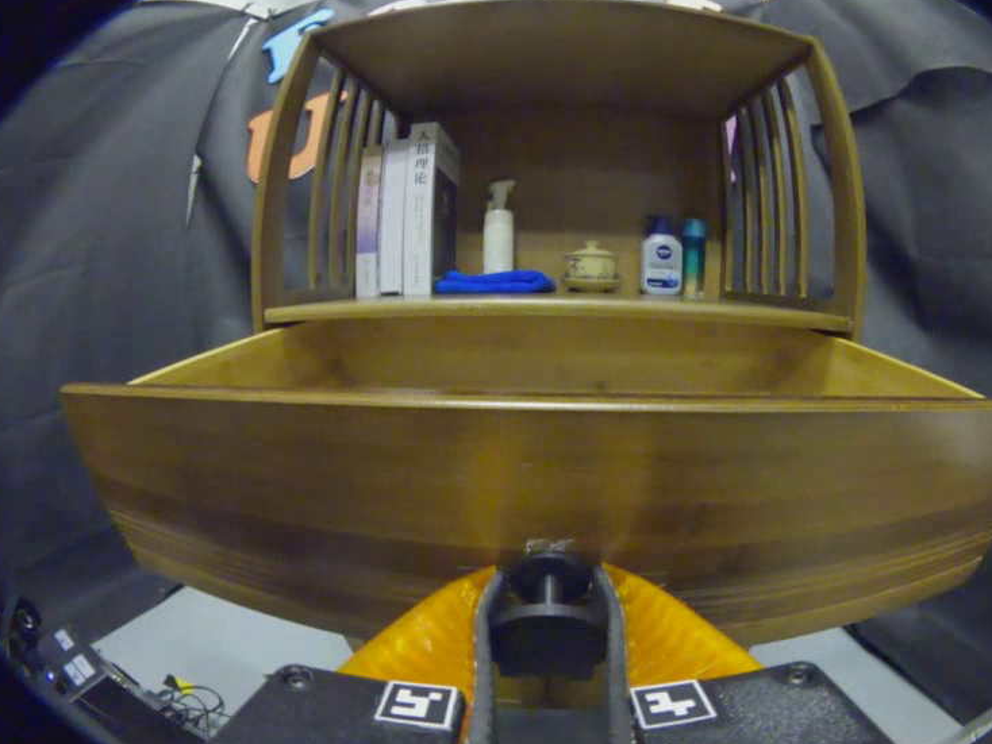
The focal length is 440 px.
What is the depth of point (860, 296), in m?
0.30
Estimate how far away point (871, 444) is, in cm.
13.1
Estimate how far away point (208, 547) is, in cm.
14.1
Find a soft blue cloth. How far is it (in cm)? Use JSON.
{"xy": [516, 281], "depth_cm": 51.5}
